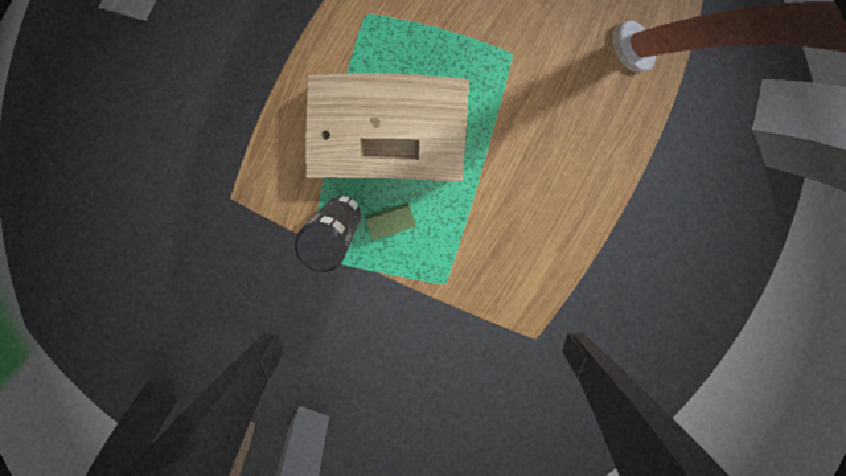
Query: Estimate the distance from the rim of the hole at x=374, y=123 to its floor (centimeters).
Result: 0.6 centimeters
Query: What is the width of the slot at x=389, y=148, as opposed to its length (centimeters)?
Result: 2.4 centimeters
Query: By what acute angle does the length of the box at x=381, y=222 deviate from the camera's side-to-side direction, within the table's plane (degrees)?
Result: 16 degrees
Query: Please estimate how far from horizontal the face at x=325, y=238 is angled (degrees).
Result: 1 degree
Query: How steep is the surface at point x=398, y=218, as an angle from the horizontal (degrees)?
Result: 1 degree
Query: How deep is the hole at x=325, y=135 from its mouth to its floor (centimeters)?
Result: 2.0 centimeters
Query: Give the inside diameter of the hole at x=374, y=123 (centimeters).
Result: 1.3 centimeters
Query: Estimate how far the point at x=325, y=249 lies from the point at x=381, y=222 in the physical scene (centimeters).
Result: 11.9 centimeters
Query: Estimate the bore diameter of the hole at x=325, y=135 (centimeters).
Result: 1.2 centimeters
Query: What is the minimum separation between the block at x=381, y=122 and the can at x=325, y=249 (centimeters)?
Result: 3.0 centimeters
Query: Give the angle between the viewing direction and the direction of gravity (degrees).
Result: 20 degrees
